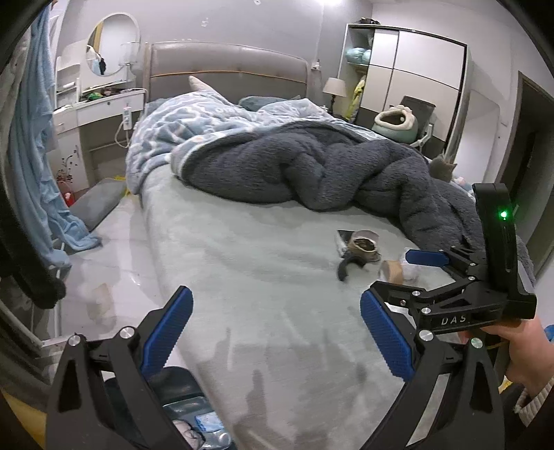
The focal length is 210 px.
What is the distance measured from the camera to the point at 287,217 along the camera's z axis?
391 mm

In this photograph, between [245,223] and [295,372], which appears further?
[245,223]

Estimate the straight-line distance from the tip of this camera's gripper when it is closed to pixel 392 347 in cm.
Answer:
8.0

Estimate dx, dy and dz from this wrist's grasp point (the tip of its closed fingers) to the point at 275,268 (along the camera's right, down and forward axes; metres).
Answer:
(0.000, 0.019, 0.157)

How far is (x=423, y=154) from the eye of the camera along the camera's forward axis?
1.624 meters

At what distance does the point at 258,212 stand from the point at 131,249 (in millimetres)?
782

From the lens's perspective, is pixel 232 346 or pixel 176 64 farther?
pixel 176 64

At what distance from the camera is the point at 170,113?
0.737m

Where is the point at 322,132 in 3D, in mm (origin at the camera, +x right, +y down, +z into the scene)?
(125, -258, 515)

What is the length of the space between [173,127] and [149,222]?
325 millimetres

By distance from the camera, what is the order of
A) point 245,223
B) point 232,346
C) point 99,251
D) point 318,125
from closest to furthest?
point 232,346
point 245,223
point 318,125
point 99,251

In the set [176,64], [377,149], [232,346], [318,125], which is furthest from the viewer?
[176,64]

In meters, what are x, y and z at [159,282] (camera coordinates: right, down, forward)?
(-0.210, 0.098, 0.340)

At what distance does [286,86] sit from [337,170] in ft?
5.745

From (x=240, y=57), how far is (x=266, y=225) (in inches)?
67.22

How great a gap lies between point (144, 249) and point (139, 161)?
0.446 metres

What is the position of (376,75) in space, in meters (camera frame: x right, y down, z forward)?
(1.154, -1.748, 1.756)

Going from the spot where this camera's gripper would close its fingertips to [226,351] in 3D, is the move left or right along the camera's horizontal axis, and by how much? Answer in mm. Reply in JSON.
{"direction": "left", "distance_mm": 52}

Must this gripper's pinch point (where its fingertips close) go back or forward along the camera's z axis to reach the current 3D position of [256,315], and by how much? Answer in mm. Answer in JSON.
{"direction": "forward", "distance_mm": 99}

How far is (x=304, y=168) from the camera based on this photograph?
383mm

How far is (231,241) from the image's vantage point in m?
0.320

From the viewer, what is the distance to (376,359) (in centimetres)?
18.6

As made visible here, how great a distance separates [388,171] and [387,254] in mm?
165

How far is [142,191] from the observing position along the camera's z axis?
0.588 meters

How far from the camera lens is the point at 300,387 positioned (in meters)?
0.164

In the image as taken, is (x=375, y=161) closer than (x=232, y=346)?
No

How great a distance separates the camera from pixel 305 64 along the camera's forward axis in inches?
66.16
